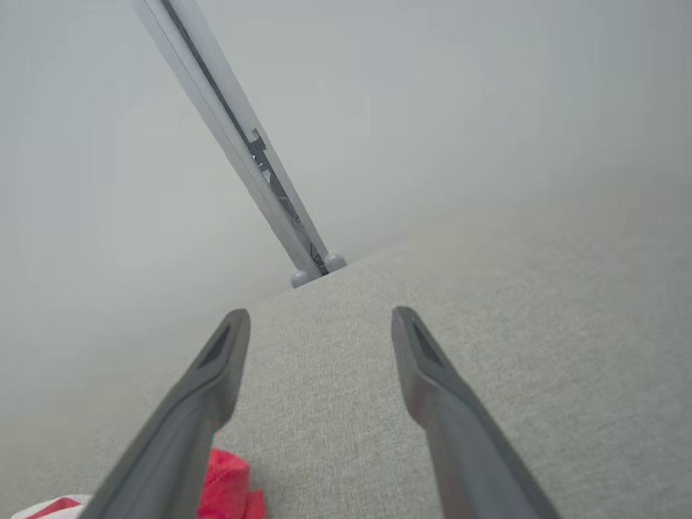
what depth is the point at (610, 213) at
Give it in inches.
around 11.8 inches
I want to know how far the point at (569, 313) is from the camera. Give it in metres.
around 0.228 metres
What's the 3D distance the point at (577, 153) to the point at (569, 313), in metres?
around 0.546 metres
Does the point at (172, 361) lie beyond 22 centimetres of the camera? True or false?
true
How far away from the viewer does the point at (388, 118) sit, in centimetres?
around 59.5 centimetres
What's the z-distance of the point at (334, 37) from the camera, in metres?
around 0.533 metres
